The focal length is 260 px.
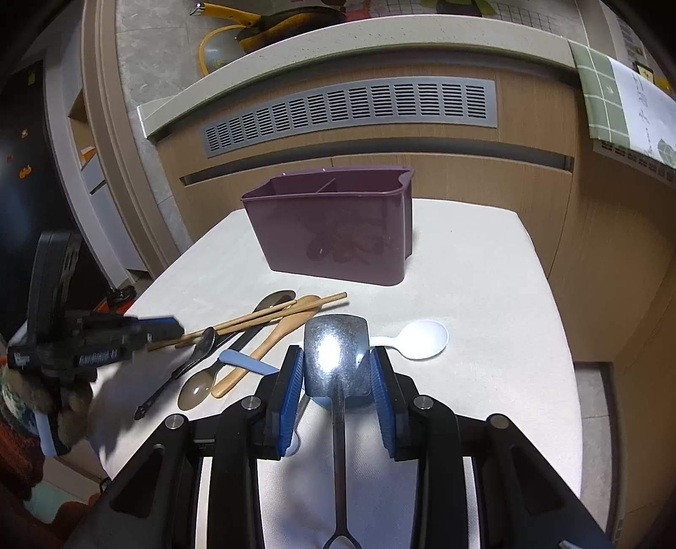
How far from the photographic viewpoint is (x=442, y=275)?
0.270m

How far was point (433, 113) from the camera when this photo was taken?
1.046 ft

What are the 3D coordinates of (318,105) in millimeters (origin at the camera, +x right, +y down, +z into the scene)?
(-30, -311, 368)

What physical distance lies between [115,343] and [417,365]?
23.6cm

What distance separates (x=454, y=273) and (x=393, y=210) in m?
0.110

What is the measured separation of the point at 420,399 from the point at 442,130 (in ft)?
1.331

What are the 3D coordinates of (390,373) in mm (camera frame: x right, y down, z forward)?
(21, 34, 97)

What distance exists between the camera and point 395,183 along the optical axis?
26.7 centimetres

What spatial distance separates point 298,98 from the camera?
1.207 ft

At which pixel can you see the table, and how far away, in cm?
[486,296], 23.4 cm

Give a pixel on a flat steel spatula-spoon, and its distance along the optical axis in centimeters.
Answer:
(337, 357), 12.3 centimeters

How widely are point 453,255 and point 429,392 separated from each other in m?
0.182

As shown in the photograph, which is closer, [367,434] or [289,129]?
[367,434]

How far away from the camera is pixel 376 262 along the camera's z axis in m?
0.258

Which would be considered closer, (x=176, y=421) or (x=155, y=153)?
(x=176, y=421)

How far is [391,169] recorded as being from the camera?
260mm

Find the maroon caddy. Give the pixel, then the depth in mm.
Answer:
[334, 237], 257 mm

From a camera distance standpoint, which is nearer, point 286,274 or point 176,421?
point 176,421

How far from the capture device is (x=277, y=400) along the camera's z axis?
80 mm

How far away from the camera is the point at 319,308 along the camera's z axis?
0.264 metres
